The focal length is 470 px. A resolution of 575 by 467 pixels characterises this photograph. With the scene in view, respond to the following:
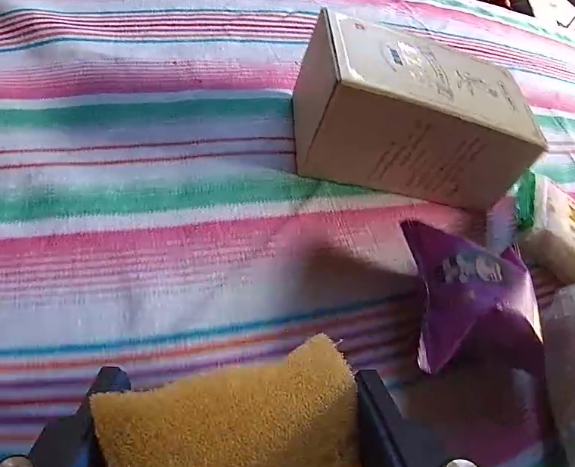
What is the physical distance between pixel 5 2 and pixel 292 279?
0.695ft

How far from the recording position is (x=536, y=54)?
34.2 centimetres

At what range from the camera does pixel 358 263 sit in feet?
0.544

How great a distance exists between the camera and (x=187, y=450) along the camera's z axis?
81mm

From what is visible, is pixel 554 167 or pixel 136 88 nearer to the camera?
pixel 136 88

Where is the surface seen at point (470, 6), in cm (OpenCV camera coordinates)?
(16.5, -19.9, 35.2)

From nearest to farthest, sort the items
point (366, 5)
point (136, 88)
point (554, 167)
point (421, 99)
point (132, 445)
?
point (132, 445) < point (421, 99) < point (136, 88) < point (554, 167) < point (366, 5)

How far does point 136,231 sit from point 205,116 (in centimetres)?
6.4

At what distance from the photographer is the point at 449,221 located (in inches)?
7.66

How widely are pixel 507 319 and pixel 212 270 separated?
0.318 ft

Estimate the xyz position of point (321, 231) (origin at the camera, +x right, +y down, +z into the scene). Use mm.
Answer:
(13, -1, 169)

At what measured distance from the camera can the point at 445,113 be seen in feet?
0.510

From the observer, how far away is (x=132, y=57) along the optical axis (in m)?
0.196

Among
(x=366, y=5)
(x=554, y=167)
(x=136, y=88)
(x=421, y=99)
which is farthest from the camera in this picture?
(x=366, y=5)

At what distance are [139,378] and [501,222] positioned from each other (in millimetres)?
172

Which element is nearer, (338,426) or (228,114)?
(338,426)

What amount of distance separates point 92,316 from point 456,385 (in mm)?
122

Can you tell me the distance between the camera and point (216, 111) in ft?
0.621

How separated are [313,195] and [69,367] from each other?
0.108 metres

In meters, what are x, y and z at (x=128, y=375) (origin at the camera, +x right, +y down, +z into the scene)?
(-0.044, 0.039, 0.119)

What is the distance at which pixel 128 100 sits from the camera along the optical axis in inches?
7.09

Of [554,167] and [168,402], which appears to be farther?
[554,167]

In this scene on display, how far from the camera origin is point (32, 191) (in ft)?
0.470
